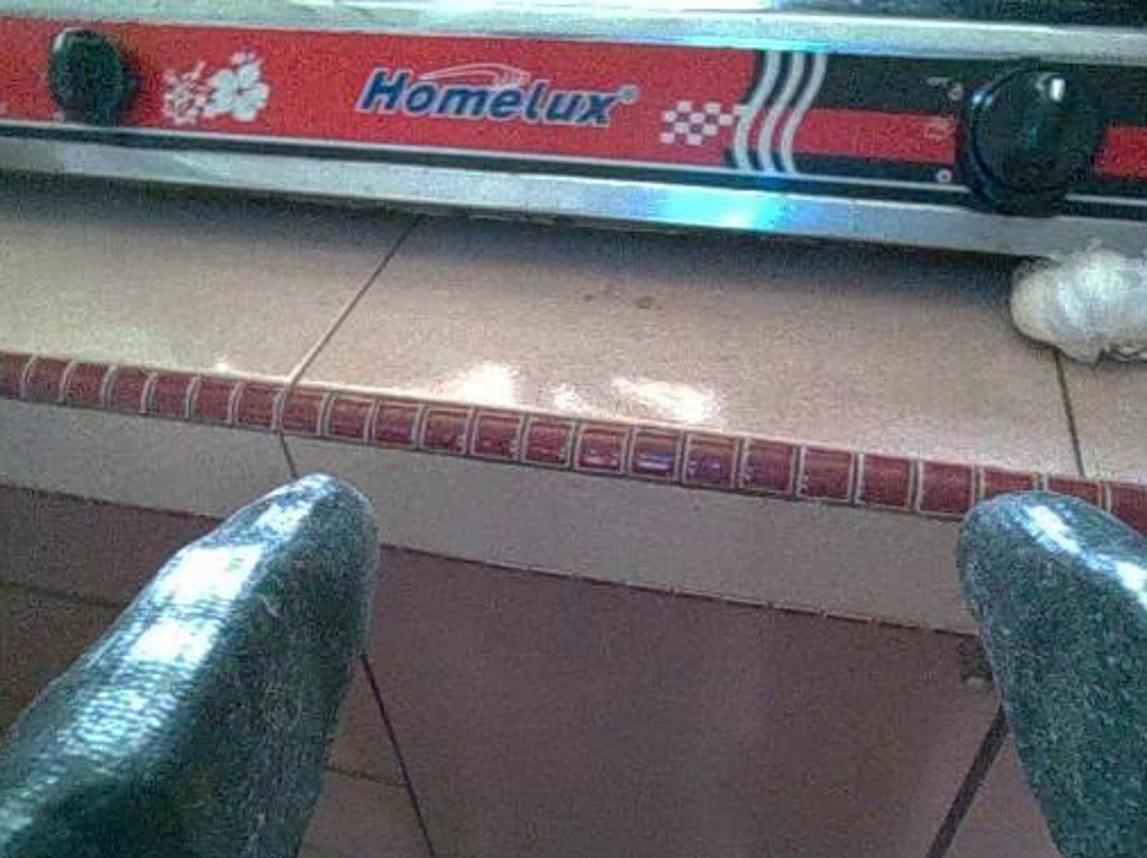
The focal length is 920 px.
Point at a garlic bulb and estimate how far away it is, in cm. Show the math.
Location: (1095, 303)
Edges: (1099, 250), (1099, 357)
Size in the image = 357 - 250 = 107 px
Real size ≈ 3.6 cm
Distance = focal length × real size / size in the image = 920 × 3.6 / 107 = 31.0 cm
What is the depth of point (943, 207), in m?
0.32
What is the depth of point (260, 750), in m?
0.07
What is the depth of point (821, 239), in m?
0.34
